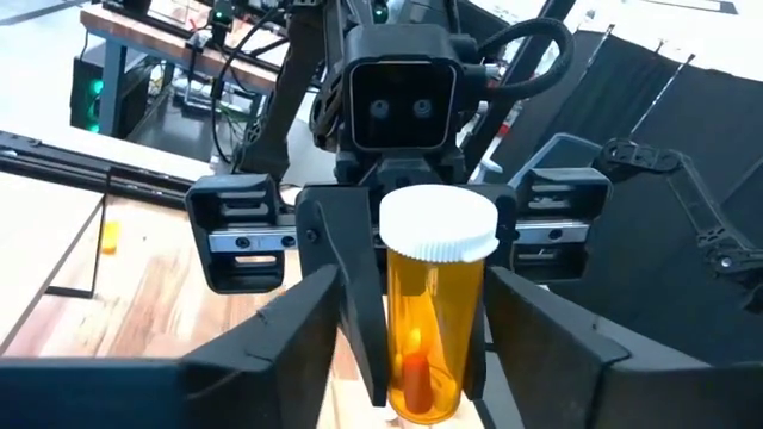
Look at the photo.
<question>How much do the fingers need to go left or right to get in line with the orange medicine bottle? [centimetres] Use signs: + is right.</question>
<answer>0.3</answer>
<question>For the hand to aim right at the orange medicine bottle, up or down according to its camera?</question>
<answer>up</answer>
